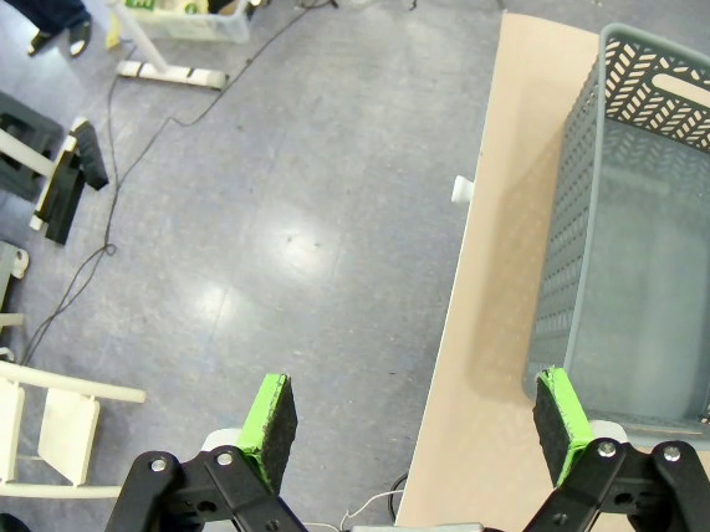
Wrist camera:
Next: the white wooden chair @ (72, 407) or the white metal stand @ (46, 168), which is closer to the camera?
The white wooden chair.

